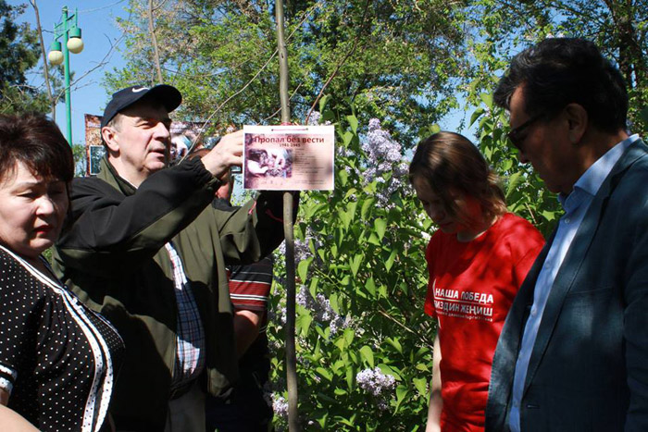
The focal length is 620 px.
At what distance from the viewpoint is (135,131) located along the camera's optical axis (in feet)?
7.53

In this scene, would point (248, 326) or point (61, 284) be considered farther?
point (248, 326)

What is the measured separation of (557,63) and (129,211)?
1274 millimetres

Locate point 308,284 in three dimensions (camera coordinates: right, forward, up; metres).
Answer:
(-0.07, 2.83, -0.31)

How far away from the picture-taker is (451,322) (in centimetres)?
206

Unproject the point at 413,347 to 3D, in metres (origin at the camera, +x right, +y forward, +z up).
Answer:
(0.41, 2.80, -0.60)

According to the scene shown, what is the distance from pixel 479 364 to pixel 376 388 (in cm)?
80

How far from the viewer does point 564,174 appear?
1.46m

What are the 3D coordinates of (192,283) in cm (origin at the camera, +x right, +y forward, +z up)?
(-47, 220, -24)

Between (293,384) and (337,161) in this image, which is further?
(337,161)

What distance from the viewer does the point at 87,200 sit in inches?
79.8

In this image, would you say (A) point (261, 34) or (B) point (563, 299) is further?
(A) point (261, 34)

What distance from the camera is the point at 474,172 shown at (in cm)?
215

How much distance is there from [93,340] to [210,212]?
41.4 inches

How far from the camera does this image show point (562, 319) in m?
1.34

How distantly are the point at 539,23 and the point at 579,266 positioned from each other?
12.0m

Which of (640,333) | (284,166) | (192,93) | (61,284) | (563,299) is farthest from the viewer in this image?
(192,93)

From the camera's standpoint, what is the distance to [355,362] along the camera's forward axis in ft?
8.52

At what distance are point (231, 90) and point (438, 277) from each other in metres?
13.8

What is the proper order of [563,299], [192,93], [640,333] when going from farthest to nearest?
1. [192,93]
2. [563,299]
3. [640,333]

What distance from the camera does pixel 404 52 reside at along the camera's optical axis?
16.9 meters

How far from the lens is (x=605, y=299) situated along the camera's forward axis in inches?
49.1

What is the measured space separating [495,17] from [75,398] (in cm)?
1142
